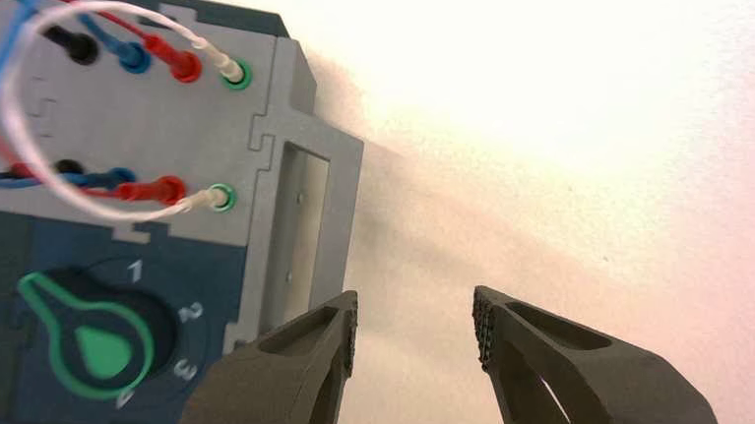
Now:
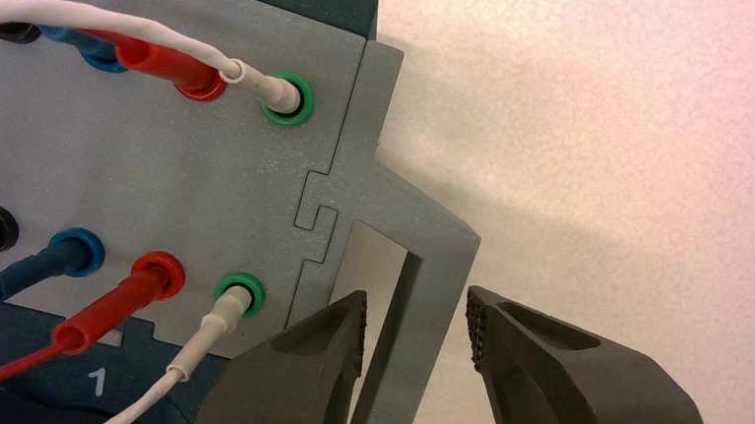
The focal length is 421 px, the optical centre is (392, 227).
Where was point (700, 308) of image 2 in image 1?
out of view
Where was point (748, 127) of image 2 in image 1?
hidden
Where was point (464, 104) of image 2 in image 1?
[451, 335]
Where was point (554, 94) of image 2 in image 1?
hidden
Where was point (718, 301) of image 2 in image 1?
out of view
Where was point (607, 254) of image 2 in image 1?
out of view
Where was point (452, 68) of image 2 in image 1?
[445, 312]
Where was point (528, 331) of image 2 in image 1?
on the gripper
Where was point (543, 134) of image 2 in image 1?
hidden
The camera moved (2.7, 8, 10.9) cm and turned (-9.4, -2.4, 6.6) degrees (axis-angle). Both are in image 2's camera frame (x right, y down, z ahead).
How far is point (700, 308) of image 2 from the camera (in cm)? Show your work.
Match in image 1: out of view, so can't triangulate
Depth ~ 22.5 cm
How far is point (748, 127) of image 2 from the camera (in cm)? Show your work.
Match in image 1: hidden, so can't triangulate
Depth ~ 20.3 cm
